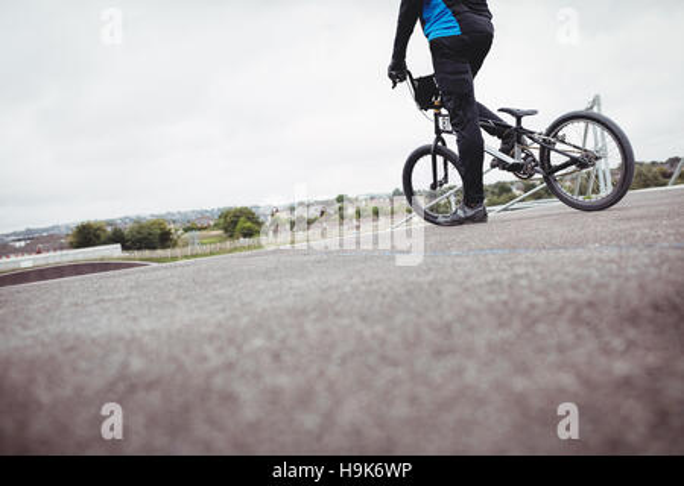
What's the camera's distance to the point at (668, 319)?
approx. 97.0 cm
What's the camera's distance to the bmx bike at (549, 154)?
approx. 277.1 cm
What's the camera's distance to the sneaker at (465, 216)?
approx. 273.3 cm
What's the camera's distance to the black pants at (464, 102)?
approx. 254.8 cm
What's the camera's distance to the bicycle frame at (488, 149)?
approx. 287.5 cm
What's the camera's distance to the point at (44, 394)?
approx. 89.1 cm
